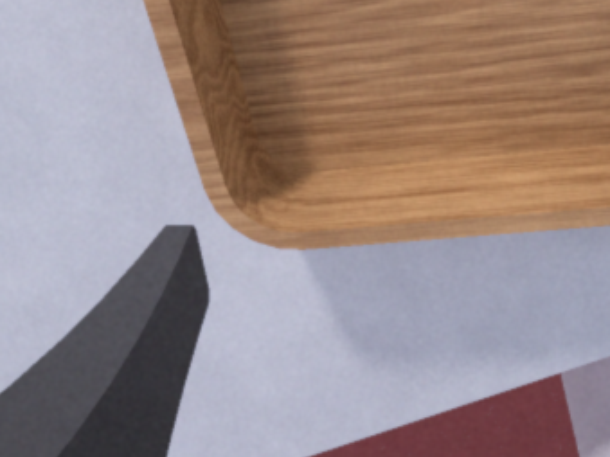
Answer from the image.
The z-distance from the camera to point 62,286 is 26.6 cm.
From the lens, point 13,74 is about 21.5 cm away.
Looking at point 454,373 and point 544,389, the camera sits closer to point 454,373.
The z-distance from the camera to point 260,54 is 19.3 cm.
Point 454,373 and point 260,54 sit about 14.9 cm from each other.
